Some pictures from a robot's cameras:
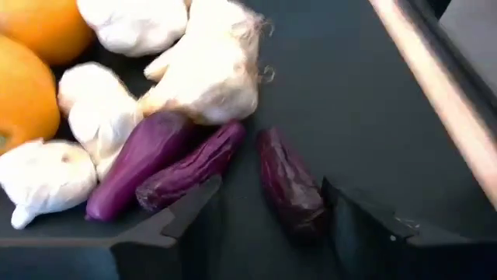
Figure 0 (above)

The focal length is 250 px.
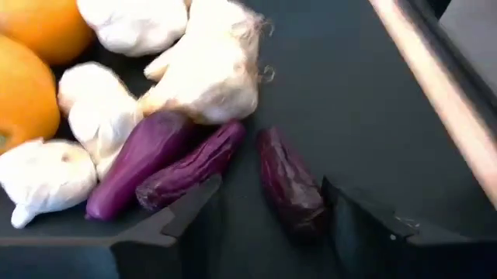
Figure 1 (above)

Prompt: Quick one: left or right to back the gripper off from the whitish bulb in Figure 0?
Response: right

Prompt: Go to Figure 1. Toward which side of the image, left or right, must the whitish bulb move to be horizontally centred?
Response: right

